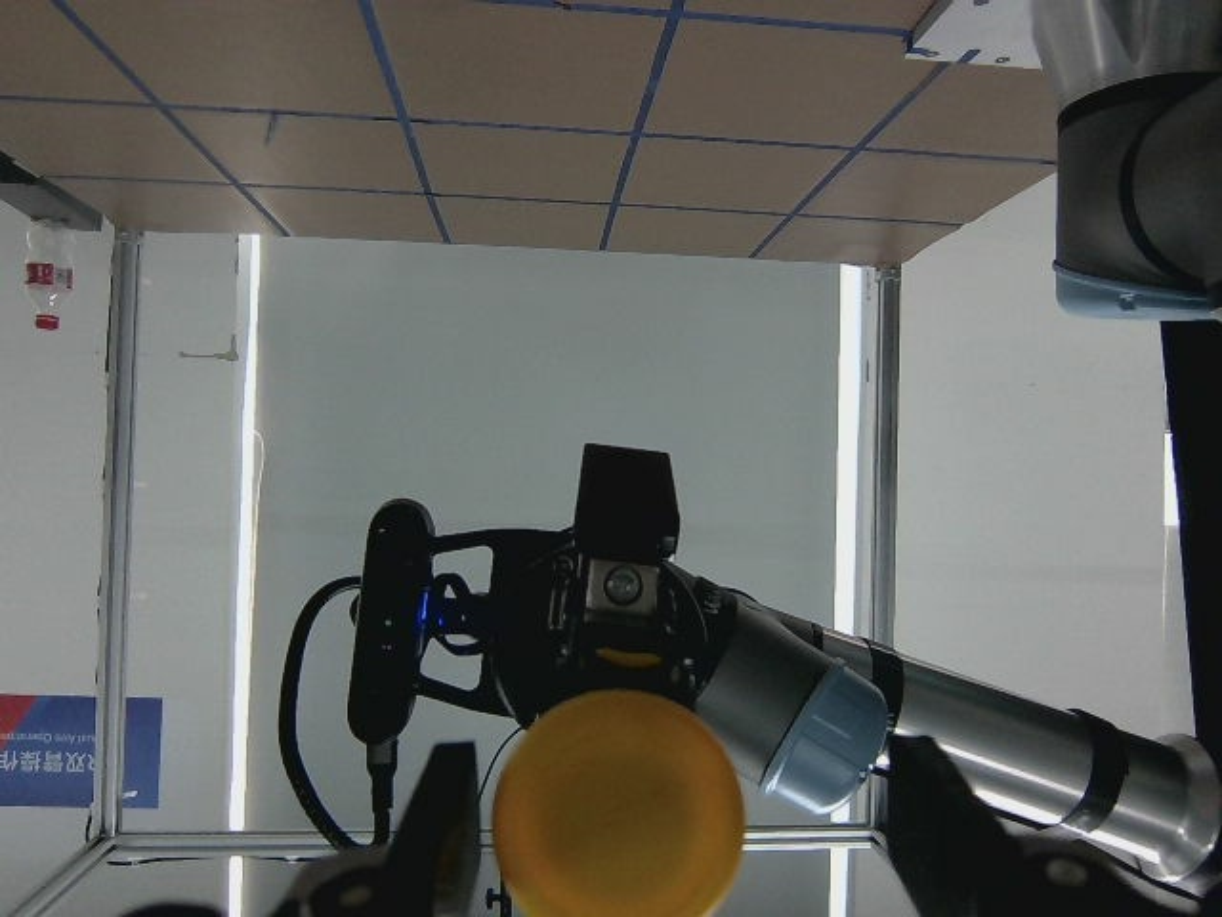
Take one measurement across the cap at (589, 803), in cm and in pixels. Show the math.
Real span ≈ 4.0 cm
Opposite edges: (495, 803), (741, 803)
Apparent span = 741 − 495 = 246 px
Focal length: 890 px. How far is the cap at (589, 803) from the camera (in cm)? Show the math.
Depth = focal length × real span ÷ apparent span = 890 × 4.0 ÷ 246 = 14.5 cm
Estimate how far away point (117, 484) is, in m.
1.284
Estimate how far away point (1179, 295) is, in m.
0.544
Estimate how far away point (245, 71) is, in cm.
79.9
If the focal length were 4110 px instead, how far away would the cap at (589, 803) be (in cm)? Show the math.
Depth = focal length × real span ÷ apparent span = 4110 × 4.0 ÷ 246 = 66.8 cm
